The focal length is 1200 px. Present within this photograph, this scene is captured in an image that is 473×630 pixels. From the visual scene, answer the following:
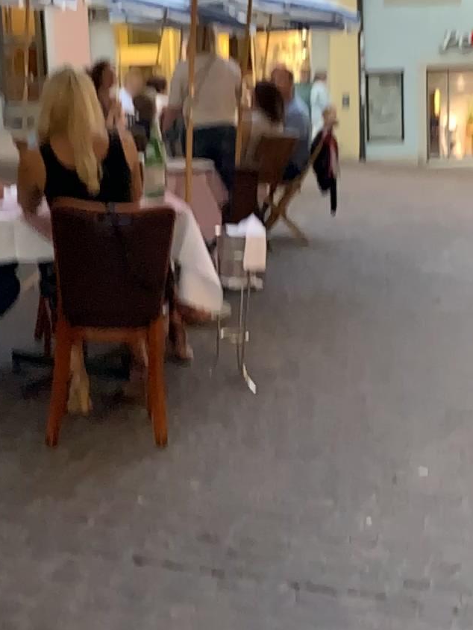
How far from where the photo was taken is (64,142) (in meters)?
4.14

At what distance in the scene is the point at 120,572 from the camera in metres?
3.10

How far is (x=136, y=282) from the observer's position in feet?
13.5

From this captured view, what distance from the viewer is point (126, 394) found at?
4.53 metres

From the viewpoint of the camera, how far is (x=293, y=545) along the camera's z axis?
327 cm

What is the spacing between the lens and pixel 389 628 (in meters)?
2.82
